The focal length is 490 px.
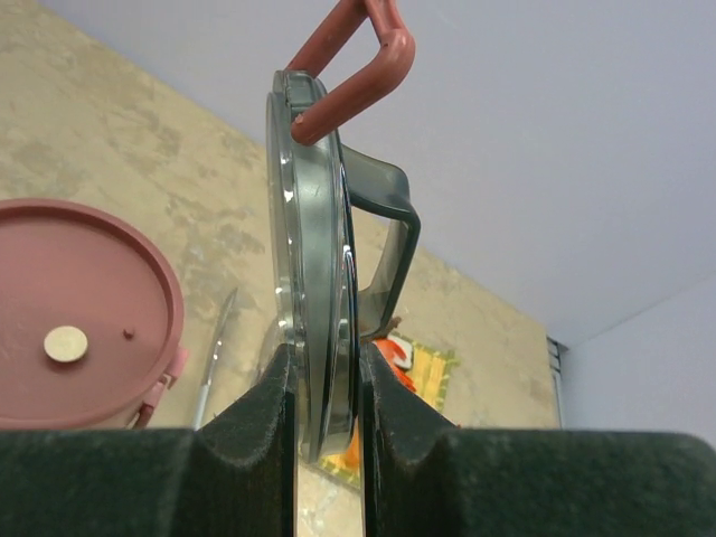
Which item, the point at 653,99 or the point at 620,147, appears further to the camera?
the point at 620,147

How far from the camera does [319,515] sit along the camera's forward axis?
0.06 metres

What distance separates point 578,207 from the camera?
2.283ft

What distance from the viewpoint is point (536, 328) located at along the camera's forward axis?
2.792 feet

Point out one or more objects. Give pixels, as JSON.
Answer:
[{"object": "dark see-through top lid", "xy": [310, 257]}]

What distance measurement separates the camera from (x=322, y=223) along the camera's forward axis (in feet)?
0.41

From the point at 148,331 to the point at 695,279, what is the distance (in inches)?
30.62

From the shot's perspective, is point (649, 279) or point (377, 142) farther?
point (649, 279)

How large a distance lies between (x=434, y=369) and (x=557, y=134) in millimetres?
339

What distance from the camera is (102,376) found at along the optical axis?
26.1cm

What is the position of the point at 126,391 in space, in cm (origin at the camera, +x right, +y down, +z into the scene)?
(-12.9, 6.8, 26.3)

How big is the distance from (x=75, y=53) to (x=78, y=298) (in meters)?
0.49

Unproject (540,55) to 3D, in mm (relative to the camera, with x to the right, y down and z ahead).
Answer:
(211, -246, 571)

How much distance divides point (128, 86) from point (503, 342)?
658 millimetres

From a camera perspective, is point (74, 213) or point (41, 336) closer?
point (41, 336)

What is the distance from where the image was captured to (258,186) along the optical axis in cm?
66.1

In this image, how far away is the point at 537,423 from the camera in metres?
0.71

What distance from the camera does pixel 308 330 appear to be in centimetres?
12.6
